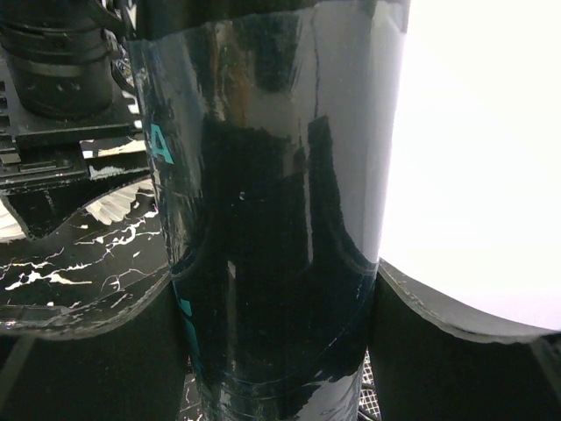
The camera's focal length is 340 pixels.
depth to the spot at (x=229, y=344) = 9.2 centimeters
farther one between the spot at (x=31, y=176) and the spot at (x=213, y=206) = the spot at (x=31, y=176)
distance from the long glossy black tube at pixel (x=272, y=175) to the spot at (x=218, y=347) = 5.2 centimeters
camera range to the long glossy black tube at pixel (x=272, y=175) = 7.1 centimeters
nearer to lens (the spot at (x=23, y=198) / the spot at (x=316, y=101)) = the spot at (x=316, y=101)
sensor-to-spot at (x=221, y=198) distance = 7.4 centimeters
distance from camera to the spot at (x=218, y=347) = 9.3 centimeters
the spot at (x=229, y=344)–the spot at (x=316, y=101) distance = 6.6 centimeters
